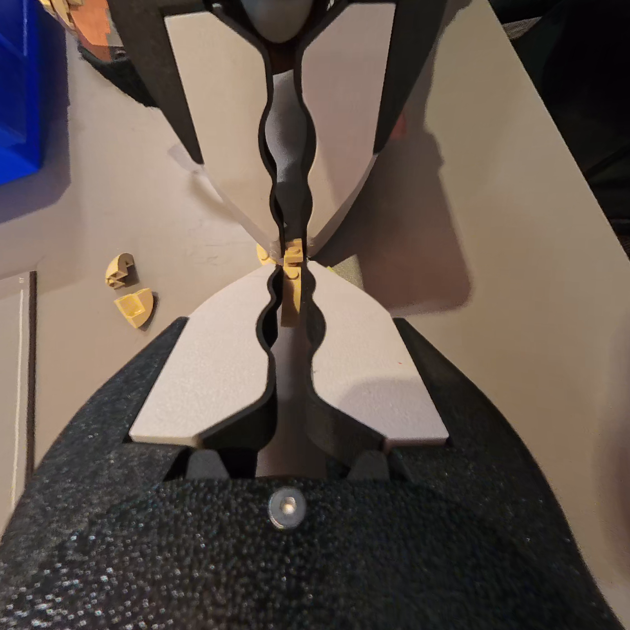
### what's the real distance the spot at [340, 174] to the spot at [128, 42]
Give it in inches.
around 3.0 inches

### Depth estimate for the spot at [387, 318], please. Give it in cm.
around 9.7 centimeters

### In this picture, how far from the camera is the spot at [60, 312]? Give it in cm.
around 17.4 centimeters

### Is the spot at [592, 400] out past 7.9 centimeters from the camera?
yes

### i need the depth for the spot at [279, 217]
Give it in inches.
around 5.0 inches

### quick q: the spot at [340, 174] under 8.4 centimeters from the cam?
no

